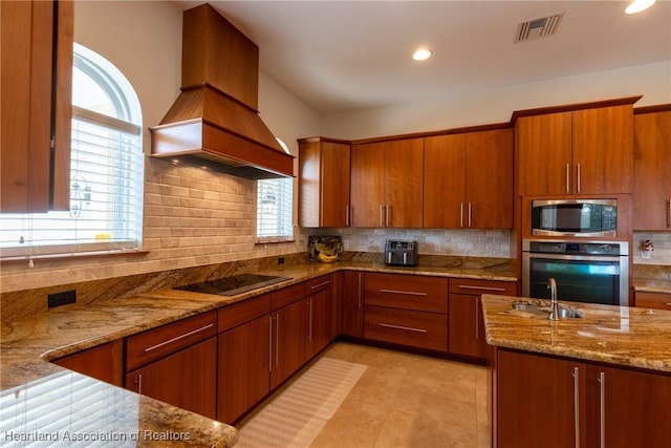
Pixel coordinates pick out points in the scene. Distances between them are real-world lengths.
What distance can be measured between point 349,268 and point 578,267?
2.12 meters

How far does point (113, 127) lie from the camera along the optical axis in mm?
1931

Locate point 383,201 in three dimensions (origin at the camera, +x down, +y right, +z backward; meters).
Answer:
(-0.27, 0.58, -3.78)

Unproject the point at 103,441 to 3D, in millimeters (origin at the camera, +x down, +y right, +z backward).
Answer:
(440, -471, -635)

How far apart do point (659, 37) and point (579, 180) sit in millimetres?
1298

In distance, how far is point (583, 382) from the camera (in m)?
1.27

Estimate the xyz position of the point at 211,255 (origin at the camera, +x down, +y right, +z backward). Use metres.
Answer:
(0.26, -1.01, -2.54)

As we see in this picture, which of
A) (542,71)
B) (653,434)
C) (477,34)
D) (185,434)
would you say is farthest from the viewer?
(542,71)

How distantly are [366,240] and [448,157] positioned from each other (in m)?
1.45

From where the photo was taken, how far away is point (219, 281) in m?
2.47

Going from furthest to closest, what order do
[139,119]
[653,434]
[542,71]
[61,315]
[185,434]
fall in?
[542,71] → [139,119] → [61,315] → [653,434] → [185,434]

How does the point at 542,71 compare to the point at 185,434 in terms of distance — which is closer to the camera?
the point at 185,434

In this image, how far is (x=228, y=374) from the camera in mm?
1955

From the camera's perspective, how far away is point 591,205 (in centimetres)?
265

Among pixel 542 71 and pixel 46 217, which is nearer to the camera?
pixel 46 217

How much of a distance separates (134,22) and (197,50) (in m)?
0.38

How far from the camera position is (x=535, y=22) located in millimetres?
2361

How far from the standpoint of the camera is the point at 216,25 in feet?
7.35

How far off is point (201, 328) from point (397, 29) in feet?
8.35

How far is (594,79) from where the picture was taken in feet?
10.3

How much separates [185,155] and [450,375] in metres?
2.90

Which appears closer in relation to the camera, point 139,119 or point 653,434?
point 653,434

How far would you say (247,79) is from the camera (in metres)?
2.57
